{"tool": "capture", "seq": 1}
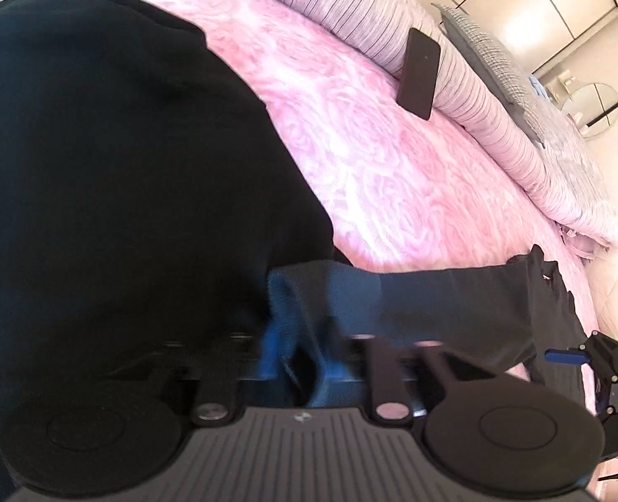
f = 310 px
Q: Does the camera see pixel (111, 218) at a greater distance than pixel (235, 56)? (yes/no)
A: no
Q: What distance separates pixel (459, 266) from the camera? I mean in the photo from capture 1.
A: 33.6 centimetres
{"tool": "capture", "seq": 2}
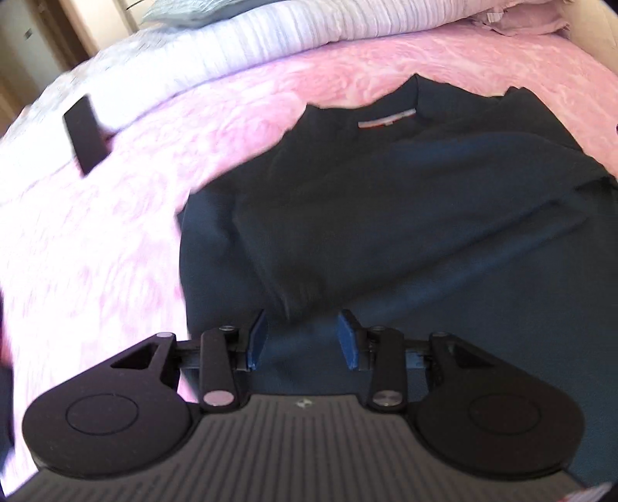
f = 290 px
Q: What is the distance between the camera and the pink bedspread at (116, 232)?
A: 30.1 centimetres
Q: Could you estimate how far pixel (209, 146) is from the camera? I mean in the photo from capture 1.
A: 18.9 centimetres
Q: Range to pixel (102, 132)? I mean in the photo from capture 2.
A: 40.5 centimetres
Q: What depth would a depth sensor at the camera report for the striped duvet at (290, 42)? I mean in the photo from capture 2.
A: 40.0 centimetres
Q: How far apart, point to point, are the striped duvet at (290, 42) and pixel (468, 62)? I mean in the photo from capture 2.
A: 31.2 centimetres
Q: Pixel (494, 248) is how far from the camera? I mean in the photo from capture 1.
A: 42.0 centimetres
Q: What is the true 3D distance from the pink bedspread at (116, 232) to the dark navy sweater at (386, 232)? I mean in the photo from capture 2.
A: 30.8 centimetres
